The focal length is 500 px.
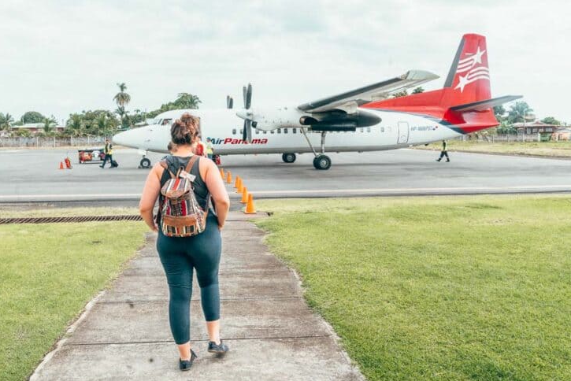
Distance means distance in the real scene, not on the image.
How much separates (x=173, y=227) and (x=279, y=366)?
4.33ft

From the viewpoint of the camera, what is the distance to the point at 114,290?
18.6 ft

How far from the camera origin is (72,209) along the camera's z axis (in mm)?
12258

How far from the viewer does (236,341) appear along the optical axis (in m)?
4.28

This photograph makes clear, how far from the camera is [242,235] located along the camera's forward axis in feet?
28.9

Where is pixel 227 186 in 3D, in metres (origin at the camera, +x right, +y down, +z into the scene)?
(-2.05, -0.12, 17.63)

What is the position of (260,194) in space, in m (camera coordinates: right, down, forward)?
(-0.78, 0.11, 15.41)

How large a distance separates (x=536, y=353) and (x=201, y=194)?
9.48ft

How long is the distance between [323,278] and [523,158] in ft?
102

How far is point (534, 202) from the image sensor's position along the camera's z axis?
39.6ft

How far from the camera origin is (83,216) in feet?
36.5

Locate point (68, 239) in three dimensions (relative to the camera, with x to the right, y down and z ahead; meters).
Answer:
(-3.59, 0.82, 8.31)

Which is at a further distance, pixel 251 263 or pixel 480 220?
pixel 480 220

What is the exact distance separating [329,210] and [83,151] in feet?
85.3

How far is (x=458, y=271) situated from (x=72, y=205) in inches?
409

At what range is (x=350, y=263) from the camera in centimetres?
664

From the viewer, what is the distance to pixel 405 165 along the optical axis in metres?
26.8

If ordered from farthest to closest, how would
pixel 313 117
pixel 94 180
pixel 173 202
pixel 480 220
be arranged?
pixel 313 117 > pixel 94 180 > pixel 480 220 > pixel 173 202

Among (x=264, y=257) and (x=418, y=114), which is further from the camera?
(x=418, y=114)

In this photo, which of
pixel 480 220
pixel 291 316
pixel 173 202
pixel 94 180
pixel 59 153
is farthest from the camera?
pixel 59 153

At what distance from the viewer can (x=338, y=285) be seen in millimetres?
5691

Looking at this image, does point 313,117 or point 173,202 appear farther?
point 313,117

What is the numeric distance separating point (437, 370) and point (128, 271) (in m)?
4.23
